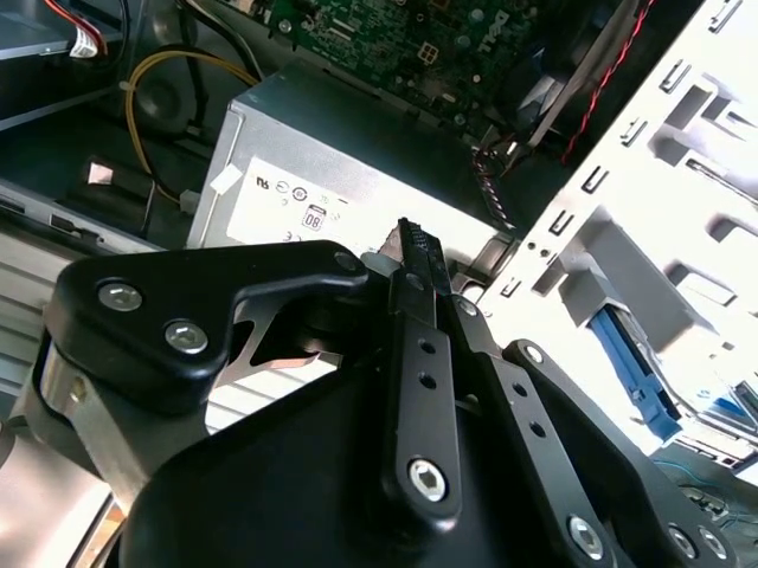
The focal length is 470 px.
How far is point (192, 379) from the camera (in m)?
0.069
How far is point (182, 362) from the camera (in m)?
0.069
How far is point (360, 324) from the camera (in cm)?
11.3
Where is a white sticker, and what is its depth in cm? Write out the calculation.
Pixel: (280, 207)
Edge pixels: (239, 196), (368, 247)
Apparent size = √((368 - 239)² + (247 - 196)²) = 139 px
Actual size ≈ 6.4 cm
Distance from the camera = focal length · actual size / apparent size = 470 · 6.4 / 139 = 21.6 cm
